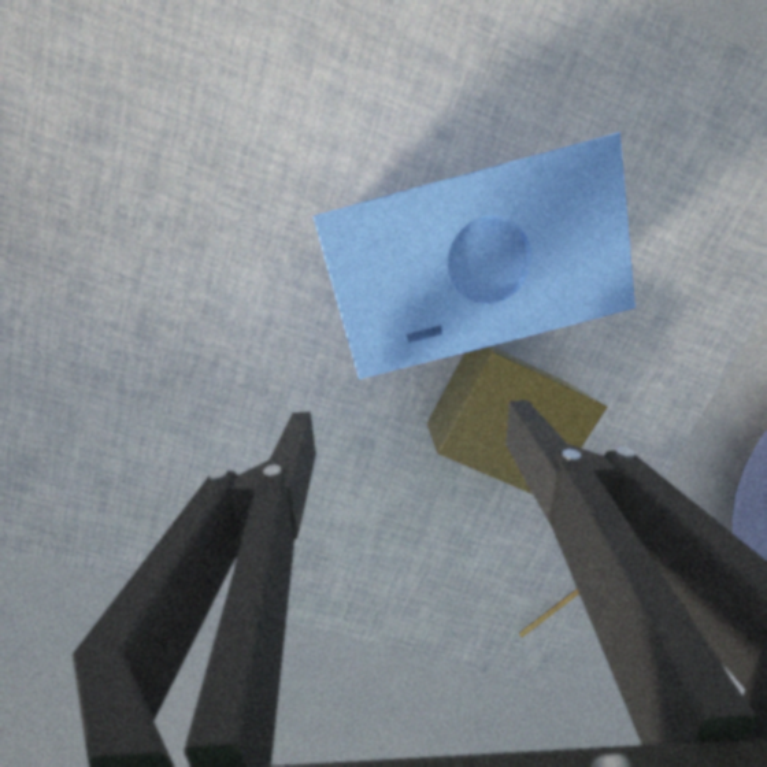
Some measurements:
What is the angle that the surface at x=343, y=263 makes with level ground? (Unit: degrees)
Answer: 0 deg
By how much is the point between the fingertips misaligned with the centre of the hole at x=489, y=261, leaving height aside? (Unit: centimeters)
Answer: 6.9 cm
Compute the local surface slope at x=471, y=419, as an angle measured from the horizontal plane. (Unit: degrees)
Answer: 0 deg
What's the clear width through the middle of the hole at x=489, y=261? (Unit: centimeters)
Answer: 3.4 cm
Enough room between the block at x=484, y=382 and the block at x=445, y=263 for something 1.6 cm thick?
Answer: no
